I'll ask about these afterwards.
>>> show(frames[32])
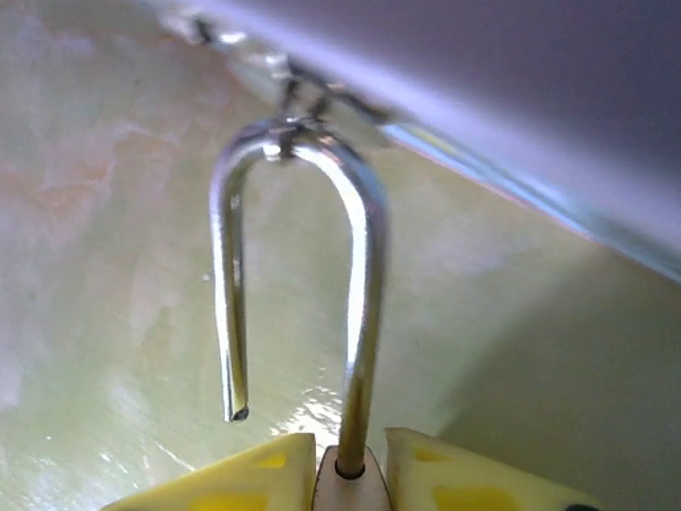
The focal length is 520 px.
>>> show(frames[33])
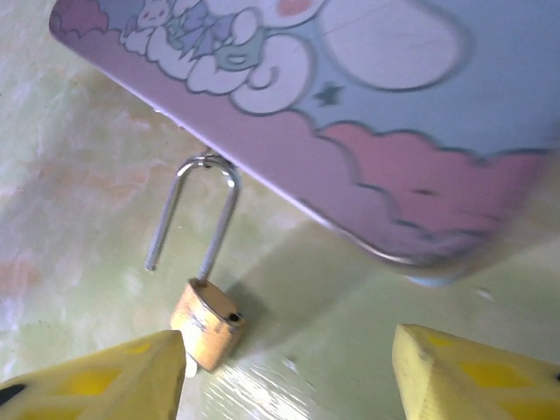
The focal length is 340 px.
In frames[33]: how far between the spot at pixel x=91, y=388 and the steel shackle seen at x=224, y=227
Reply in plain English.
Measured in 3D, the distance from the spot at pixel x=91, y=388 to the steel shackle seen at x=224, y=227 is 9.4 centimetres.
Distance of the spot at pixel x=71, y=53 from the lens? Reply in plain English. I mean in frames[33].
The distance from the camera to the spot at pixel x=71, y=53 comes out to 27.6 centimetres.
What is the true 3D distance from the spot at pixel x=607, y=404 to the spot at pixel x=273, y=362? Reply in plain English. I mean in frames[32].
The spot at pixel x=607, y=404 and the spot at pixel x=273, y=362 sit about 6.4 centimetres from each other.
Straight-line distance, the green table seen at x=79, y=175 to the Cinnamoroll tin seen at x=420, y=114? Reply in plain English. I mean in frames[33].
As the crow flies, the green table seen at x=79, y=175 to the Cinnamoroll tin seen at x=420, y=114 is 23.0 centimetres.
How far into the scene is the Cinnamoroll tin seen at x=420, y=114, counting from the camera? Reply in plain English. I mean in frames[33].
By my estimate, the Cinnamoroll tin seen at x=420, y=114 is 6.0 centimetres from the camera.
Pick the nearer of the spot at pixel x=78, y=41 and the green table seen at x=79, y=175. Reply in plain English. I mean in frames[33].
Looking at the spot at pixel x=78, y=41 and the green table seen at x=79, y=175, what sits nearer the lens is the spot at pixel x=78, y=41.
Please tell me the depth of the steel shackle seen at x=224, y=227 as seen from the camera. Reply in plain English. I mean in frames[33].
The camera depth at the steel shackle seen at x=224, y=227 is 16.2 centimetres.
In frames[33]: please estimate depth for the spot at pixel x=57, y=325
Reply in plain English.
The distance from the camera to the spot at pixel x=57, y=325 comes out to 19.5 centimetres.
